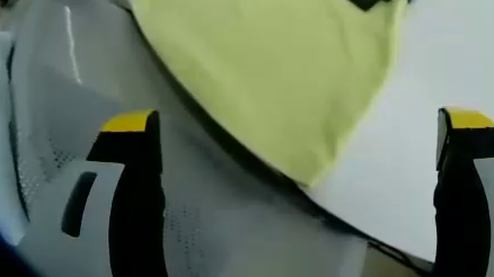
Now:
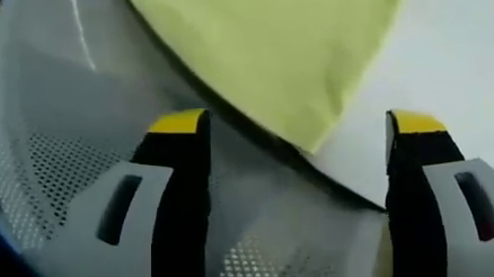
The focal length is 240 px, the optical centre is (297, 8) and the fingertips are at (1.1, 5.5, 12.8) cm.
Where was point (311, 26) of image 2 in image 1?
[314, 83]
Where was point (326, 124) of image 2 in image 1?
[323, 165]
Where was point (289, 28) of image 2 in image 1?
[294, 83]
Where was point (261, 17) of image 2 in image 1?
[269, 71]
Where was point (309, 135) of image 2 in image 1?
[308, 173]
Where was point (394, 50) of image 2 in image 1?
[383, 106]
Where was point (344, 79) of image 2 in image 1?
[339, 129]
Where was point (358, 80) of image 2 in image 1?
[351, 130]
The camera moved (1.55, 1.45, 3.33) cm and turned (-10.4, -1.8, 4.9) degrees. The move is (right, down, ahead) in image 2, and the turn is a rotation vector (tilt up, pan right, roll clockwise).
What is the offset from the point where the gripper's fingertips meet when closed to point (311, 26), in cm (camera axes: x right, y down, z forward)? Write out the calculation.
Same point in image 1: (314, 83)
Lens distortion: small
Corrected for the turn = (314, 83) rotated by (10.4, 1.8, -4.9) degrees = (325, 36)
Disparity in x = 325 - 311 = 14 px
Pixels from centre = 325 - 297 = 28 px
Depth = (focal length · move right - pixels from centre · move ahead) / disparity = (240 · 1.55 - 28 · 3.33) / 14 = (372 - 93.24) / 14 = 278.76 / 14 = 19.9 cm
Right of the camera = (x - centre x) · depth / focal length = (311 - 297) · 19.9 / 240 = 1.2 cm
Down from the camera = (y - centre y) · depth / focal length = (26 - 8) · 19.9 / 240 = 1.5 cm
Offset = (right, down, depth) - fingertips = (1.2, 1.5, 19.9) - (1.1, 5.5, 12.8) = (0.1, -4.0, 7.1) cm
Between the fingers? no
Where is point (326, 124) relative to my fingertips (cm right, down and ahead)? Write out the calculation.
Same point in image 1: (323, 165)
Lens distortion: too large to triangulate
Depth by eye ≈ 14.5 cm
Right of the camera ≈ 1.9 cm
Down from the camera ≈ 7.7 cm
Offset = (right, down, depth) - fingertips = (1.9, 7.7, 14.5) - (1.1, 5.5, 12.8) = (0.8, 2.2, 1.7) cm
Between the fingers? no
